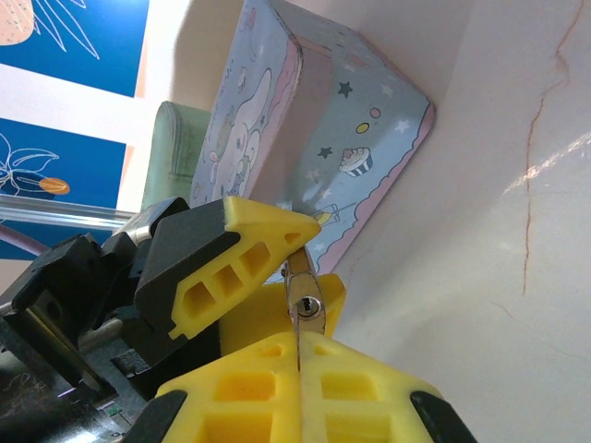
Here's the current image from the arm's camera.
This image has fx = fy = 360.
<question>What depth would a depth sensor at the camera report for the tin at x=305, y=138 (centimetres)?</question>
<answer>16.0</answer>
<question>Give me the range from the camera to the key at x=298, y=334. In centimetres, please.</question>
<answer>8.8</answer>
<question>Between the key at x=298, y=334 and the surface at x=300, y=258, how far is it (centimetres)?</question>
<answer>4.9</answer>
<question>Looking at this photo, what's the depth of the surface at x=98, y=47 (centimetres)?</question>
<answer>56.7</answer>
